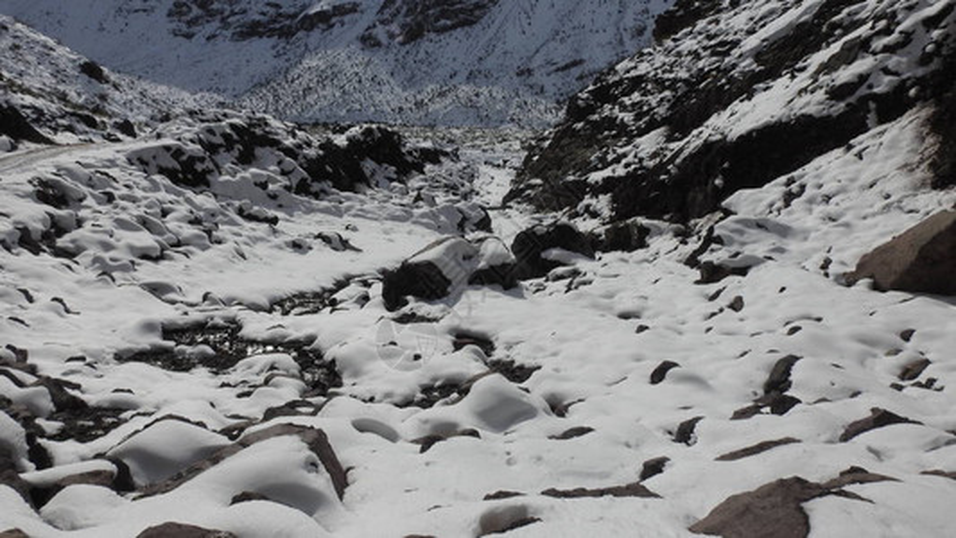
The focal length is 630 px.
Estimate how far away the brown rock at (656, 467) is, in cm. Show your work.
Opposite edges: (639, 473), (669, 459)
Real size ≈ 27.5 cm
Apparent size = sqrt((669 - 639)^2 + (473 - 459)^2) = 33 px
Depth = focal length * real size / apparent size = 630 * 27.5 / 33 = 525.0 cm
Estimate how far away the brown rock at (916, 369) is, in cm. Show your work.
Opposite edges: (900, 380), (928, 358)
Real size ≈ 36.8 cm
Apparent size = sqrt((928 - 900)^2 + (380 - 358)^2) = 36 px
Depth = focal length * real size / apparent size = 630 * 36.8 / 36 = 644.0 cm
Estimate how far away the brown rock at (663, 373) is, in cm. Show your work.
Opposite edges: (649, 383), (674, 361)
Real size ≈ 39.3 cm
Apparent size = sqrt((674 - 649)^2 + (383 - 361)^2) = 33 px
Depth = focal length * real size / apparent size = 630 * 39.3 / 33 = 750.3 cm
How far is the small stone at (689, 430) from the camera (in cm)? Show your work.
Opposite edges: (697, 416), (684, 444)
Real size ≈ 29.4 cm
Apparent size = sqrt((697 - 684)^2 + (444 - 416)^2) = 31 px
Depth = focal length * real size / apparent size = 630 * 29.4 / 31 = 597.5 cm
